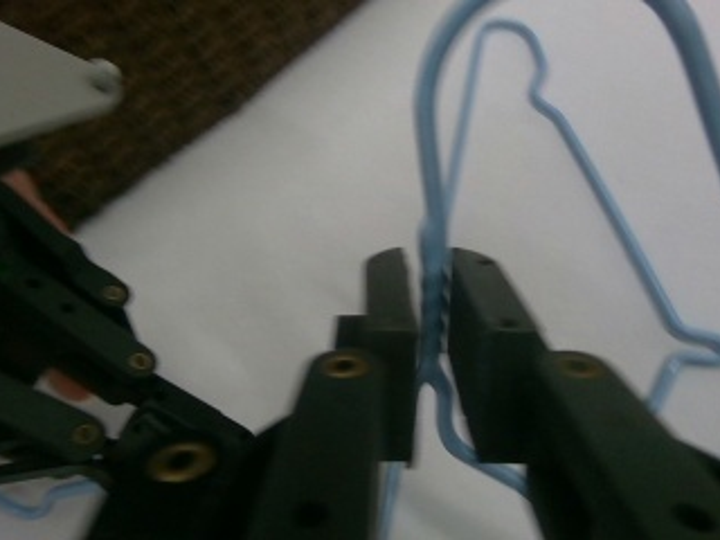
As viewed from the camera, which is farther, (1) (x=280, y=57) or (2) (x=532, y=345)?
(1) (x=280, y=57)

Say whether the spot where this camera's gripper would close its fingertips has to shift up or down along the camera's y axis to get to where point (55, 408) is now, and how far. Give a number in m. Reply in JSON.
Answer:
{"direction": "down", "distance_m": 0.026}

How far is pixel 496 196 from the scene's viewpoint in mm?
237

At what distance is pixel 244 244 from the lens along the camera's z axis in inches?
10.01

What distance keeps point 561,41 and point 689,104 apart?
0.263 feet

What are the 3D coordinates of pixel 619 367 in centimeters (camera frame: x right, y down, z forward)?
(10.2, 3.8, 18.6)

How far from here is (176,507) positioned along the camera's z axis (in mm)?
52

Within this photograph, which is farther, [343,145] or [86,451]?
[343,145]

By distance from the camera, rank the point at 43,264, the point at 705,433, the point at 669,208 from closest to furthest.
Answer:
the point at 43,264
the point at 705,433
the point at 669,208

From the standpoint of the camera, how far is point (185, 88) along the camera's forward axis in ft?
0.906

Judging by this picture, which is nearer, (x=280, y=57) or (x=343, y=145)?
(x=343, y=145)

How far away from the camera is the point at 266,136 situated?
0.948 feet

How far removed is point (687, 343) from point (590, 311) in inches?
1.46

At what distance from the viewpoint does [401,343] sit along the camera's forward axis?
0.258 ft

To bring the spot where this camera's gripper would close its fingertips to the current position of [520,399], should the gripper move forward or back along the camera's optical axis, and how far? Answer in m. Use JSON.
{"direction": "back", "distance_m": 0.036}

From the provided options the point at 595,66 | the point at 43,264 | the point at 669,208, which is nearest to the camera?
the point at 43,264

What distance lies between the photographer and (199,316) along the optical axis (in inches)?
9.41

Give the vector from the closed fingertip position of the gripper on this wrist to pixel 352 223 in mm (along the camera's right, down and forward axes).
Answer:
(-18, -30, 135)

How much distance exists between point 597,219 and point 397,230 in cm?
9.3

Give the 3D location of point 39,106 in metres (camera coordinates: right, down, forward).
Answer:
(-0.062, -0.032, 0.097)

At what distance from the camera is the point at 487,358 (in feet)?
0.248

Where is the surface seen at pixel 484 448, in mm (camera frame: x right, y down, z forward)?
(20, 29, 78)

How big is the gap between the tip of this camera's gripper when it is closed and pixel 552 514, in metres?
0.056

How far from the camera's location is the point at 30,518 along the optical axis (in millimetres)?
209

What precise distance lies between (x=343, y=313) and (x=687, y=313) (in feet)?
0.470

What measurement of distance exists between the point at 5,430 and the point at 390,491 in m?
0.123

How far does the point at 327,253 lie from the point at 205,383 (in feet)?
0.268
